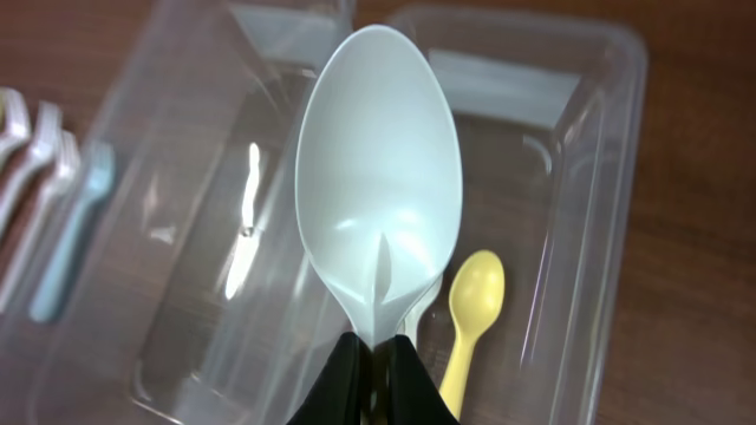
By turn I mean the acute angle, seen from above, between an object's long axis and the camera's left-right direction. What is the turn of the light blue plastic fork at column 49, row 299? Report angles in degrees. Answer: 79°
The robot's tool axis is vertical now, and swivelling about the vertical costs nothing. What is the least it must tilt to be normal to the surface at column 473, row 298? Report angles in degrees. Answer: 5°
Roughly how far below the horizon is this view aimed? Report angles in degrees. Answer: 72°
